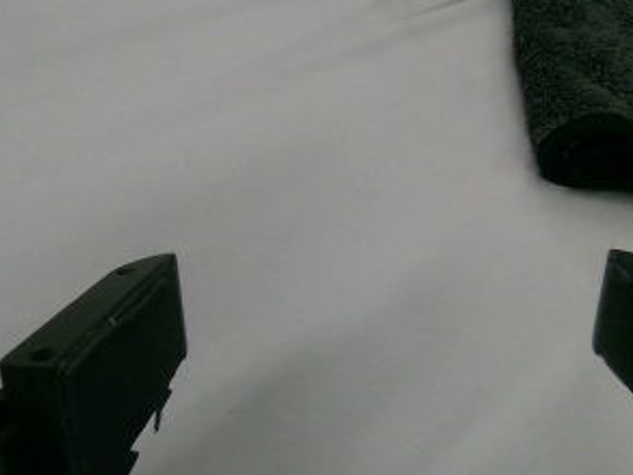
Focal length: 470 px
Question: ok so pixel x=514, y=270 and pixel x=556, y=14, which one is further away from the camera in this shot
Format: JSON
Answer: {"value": "pixel x=556, y=14"}

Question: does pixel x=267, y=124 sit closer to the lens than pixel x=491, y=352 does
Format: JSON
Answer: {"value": false}

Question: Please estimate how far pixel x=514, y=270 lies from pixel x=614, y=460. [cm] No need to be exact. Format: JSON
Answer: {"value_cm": 6}

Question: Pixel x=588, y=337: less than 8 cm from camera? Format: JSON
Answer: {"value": false}

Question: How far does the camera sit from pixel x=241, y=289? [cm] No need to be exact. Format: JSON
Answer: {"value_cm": 15}

